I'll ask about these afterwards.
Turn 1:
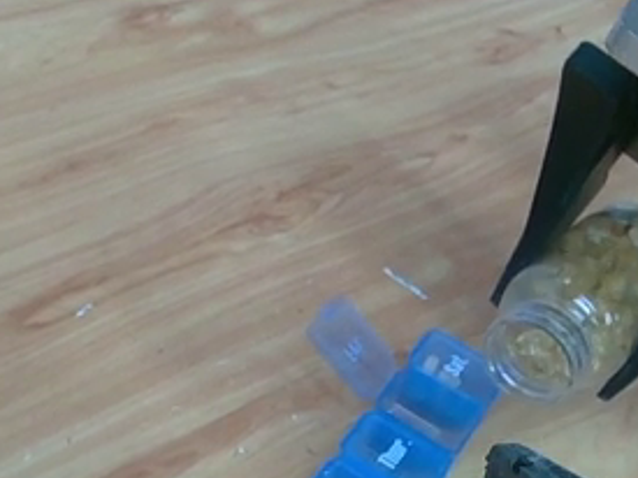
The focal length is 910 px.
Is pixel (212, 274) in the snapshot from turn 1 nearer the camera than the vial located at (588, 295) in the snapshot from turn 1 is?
No.

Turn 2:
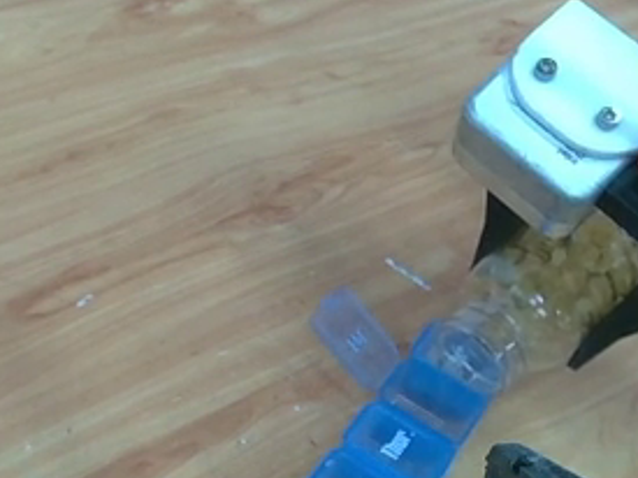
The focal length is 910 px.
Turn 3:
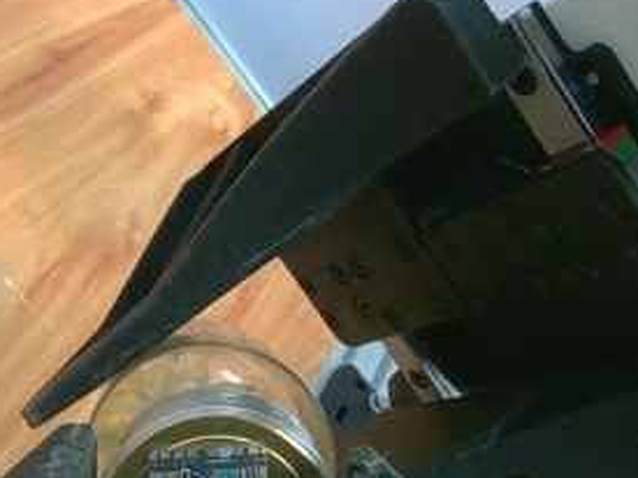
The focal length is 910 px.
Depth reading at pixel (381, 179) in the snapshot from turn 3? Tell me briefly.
Its depth is about 197 mm.

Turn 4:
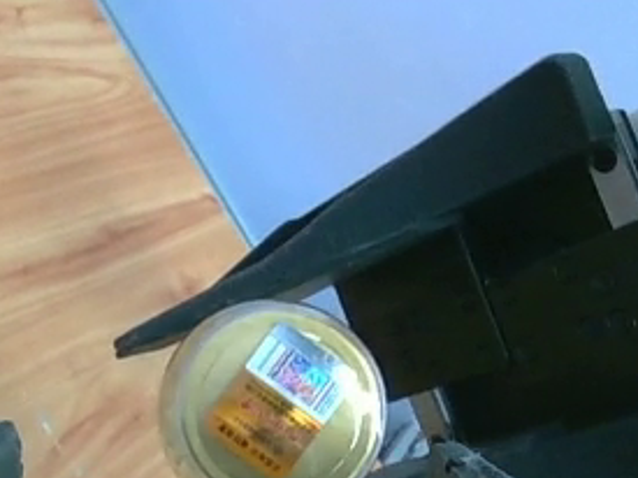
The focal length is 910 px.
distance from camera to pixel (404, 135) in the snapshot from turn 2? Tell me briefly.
It's about 532 mm away.

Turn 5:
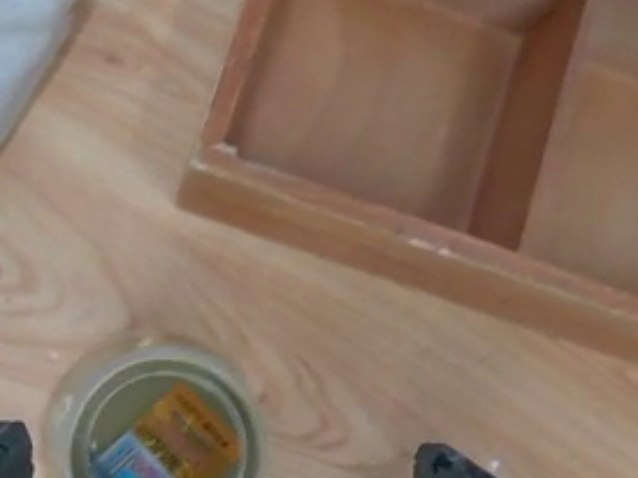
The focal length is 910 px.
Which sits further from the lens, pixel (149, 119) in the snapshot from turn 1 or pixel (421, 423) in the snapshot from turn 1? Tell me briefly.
Pixel (149, 119) in the snapshot from turn 1 lies farther out.

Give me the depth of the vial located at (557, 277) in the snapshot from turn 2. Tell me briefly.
About 353 mm from the camera.

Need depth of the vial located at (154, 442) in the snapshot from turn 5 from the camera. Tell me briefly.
Depth: 253 mm.

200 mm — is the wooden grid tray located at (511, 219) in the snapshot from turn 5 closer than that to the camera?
No.

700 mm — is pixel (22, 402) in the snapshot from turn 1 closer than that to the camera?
Yes.

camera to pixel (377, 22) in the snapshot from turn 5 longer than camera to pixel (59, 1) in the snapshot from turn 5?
Yes.

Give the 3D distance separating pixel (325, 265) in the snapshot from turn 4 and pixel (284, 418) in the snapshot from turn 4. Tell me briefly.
Somewhere around 56 mm.

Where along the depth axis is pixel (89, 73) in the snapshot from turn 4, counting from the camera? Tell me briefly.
Around 665 mm.

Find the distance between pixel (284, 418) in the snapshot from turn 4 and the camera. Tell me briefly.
164 mm, roughly.

